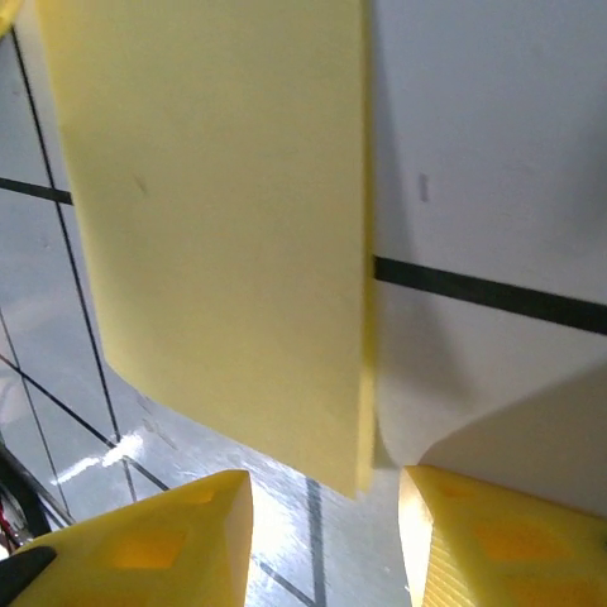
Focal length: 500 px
Tell me which way, left or right, the TCP should go for the paper at pixel (213, 215).
left

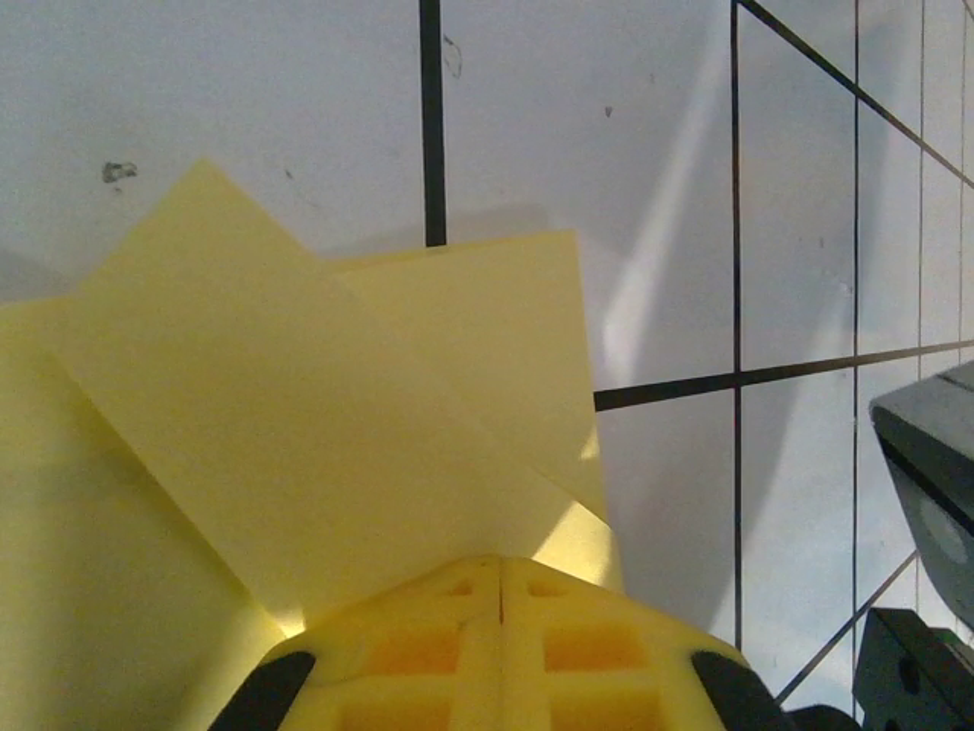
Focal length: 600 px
Tell me which way, left or right, the TCP should go for the paper at pixel (305, 411).
left

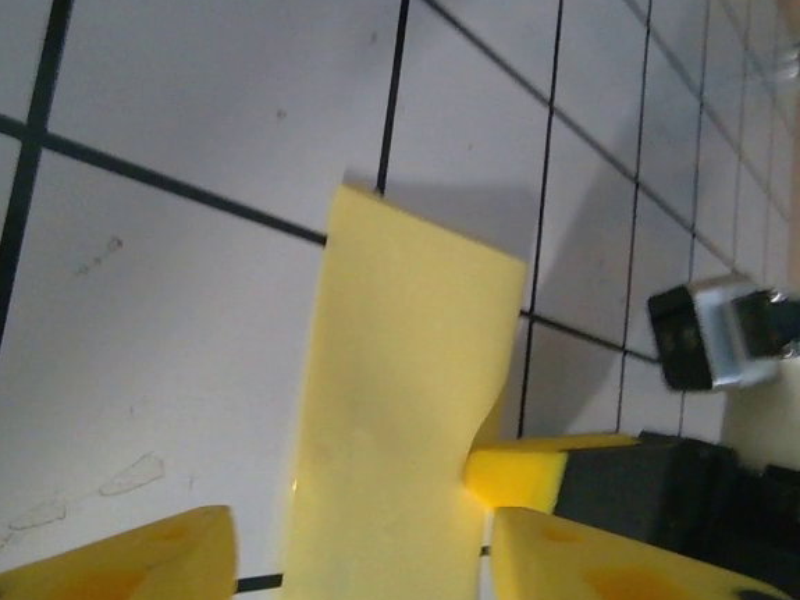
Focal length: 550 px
Tell me which way, left or right, the TCP should go for the paper at pixel (397, 454).
right

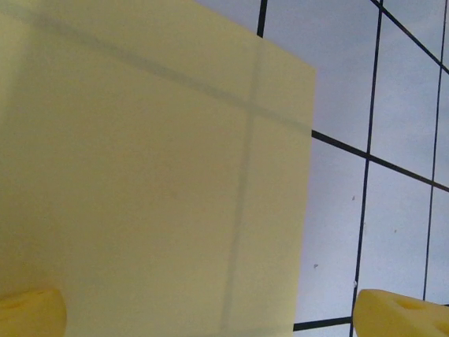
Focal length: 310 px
Tell me which way, left or right, the TCP should go for the sheet at pixel (134, 197).
left

